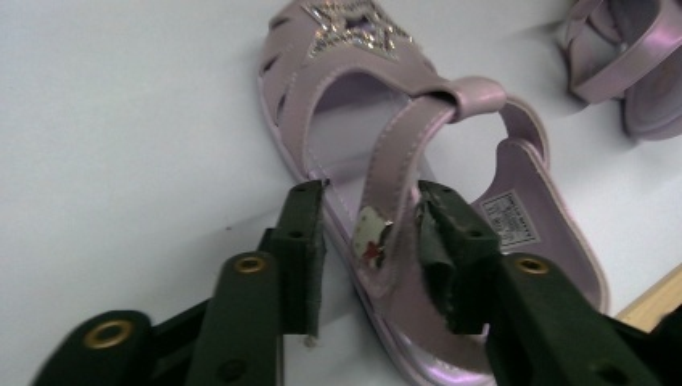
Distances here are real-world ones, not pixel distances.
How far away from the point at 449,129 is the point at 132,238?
0.156 metres

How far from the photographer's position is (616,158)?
0.683 ft

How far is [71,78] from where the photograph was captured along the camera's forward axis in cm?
15.0

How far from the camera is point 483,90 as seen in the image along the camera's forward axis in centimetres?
8.9

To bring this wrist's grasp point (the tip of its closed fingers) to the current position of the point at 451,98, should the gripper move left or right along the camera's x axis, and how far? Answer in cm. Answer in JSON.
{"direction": "right", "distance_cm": 1.8}

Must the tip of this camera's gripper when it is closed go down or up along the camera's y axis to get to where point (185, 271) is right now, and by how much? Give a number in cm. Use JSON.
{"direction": "down", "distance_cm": 2.1}

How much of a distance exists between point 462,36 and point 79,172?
22.1cm

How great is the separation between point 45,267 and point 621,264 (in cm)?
25.1

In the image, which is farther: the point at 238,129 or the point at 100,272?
the point at 238,129

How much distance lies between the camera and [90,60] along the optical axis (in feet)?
0.510

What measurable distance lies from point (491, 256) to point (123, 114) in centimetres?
15.3

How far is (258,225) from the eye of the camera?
142 mm

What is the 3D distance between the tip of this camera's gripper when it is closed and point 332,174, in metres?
0.049

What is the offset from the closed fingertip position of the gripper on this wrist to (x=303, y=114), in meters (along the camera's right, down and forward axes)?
(-0.023, -0.034, 0.005)

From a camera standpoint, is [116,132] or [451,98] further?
[116,132]

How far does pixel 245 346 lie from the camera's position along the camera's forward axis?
5.1 cm

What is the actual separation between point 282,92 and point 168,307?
0.088 meters

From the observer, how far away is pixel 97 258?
12.4 cm

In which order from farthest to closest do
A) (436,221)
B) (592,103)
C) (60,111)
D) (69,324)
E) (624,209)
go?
(592,103)
(624,209)
(60,111)
(69,324)
(436,221)

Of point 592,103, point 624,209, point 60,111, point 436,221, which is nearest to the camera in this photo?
point 436,221

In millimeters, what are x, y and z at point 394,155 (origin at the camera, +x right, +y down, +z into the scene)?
(13, -9, 85)

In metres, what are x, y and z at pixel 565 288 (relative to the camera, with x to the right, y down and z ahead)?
(0.042, 0.018, 0.064)

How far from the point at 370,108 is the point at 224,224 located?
9.2 cm

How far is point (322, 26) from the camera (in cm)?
12.4

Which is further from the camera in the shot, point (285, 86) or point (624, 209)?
point (624, 209)

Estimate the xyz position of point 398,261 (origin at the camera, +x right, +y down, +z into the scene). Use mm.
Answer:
(15, 18, 90)

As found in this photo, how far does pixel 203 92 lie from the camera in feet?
0.531
